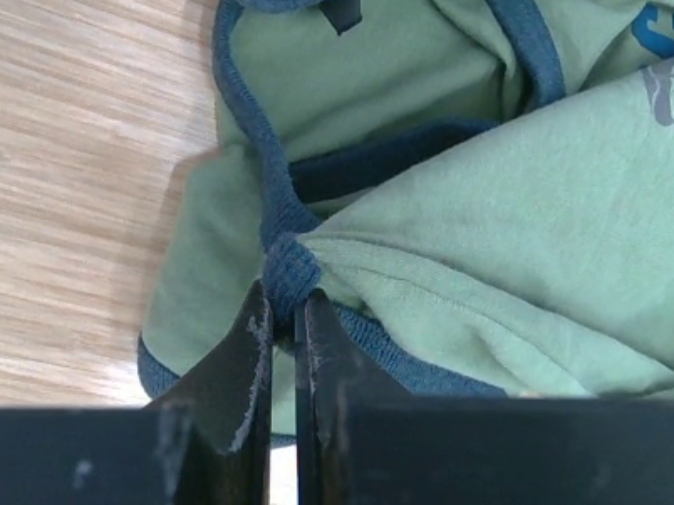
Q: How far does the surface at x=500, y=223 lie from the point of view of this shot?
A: Approximately 18.9 centimeters.
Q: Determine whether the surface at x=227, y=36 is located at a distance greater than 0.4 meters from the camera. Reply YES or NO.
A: NO.
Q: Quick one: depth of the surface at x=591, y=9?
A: Approximately 21.7 centimeters.
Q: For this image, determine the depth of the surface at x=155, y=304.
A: Approximately 19.3 centimeters.
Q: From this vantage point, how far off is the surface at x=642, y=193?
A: Approximately 20.6 centimeters.
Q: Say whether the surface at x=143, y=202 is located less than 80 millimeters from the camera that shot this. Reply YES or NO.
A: NO.
